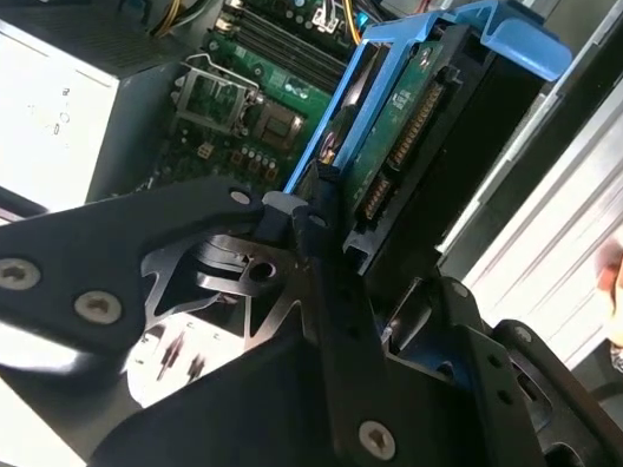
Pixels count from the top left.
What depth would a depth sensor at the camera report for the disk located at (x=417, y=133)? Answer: 11.3 cm
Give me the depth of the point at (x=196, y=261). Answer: 10.6 cm
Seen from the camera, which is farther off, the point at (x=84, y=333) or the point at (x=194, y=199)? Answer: The point at (x=194, y=199)
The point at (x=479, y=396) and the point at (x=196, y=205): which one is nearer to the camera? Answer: The point at (x=479, y=396)
